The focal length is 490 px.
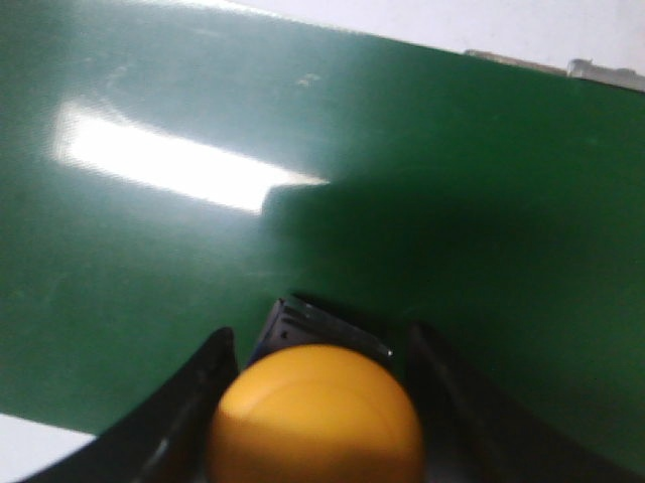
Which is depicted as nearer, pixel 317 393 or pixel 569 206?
pixel 317 393

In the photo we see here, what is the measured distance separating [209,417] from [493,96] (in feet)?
0.42

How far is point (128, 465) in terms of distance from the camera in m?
0.06

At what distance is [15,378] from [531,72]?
0.633 feet

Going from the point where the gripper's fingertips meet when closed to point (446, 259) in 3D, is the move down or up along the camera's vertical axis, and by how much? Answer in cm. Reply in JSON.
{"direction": "up", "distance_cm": 2.2}

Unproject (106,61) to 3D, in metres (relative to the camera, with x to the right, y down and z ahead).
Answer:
(-0.067, -0.053, 0.158)

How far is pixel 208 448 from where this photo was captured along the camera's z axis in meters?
0.07

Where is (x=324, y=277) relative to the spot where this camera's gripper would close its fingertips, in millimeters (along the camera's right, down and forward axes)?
(-2, -16, 45)

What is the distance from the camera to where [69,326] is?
16.2 cm

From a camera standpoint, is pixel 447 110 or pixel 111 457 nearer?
pixel 111 457

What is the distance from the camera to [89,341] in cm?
16.3

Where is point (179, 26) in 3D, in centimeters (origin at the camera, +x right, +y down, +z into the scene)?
(-4.4, -6.4, 15.7)

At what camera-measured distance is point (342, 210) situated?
160mm

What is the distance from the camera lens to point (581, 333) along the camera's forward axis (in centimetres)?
16.2

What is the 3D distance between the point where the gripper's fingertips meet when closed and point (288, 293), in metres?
0.05

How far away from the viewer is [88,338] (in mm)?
163

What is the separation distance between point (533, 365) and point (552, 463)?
110mm

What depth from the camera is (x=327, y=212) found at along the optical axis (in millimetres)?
160

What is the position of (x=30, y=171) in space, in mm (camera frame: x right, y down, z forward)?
(-92, -19, 160)

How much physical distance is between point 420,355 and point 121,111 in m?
0.12

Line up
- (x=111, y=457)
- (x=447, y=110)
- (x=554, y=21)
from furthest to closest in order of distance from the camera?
(x=554, y=21)
(x=447, y=110)
(x=111, y=457)

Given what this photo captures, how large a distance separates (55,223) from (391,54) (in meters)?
0.12

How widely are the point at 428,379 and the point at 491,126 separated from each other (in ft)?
0.31

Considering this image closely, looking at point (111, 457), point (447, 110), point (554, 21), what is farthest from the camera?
point (554, 21)

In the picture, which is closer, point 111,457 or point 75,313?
point 111,457

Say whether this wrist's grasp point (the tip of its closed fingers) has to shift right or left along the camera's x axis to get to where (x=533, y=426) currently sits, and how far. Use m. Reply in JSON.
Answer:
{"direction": "right", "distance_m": 0.027}

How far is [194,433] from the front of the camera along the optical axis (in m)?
0.07
